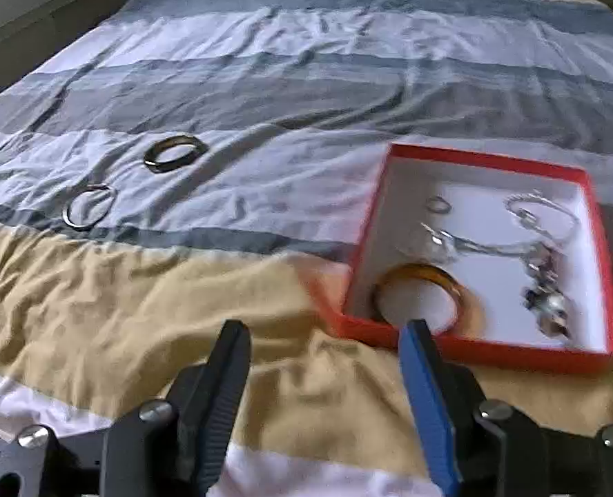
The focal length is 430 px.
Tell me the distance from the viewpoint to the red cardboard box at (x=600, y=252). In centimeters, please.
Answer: 29.1 centimeters.
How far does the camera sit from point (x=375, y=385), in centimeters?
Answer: 27.6 centimeters.
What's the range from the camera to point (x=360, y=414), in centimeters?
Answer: 25.9 centimeters.
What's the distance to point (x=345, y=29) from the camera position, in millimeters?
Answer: 786 millimeters.
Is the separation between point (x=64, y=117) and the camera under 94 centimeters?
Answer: Yep.
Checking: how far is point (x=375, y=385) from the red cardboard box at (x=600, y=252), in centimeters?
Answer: 21.5 centimeters.
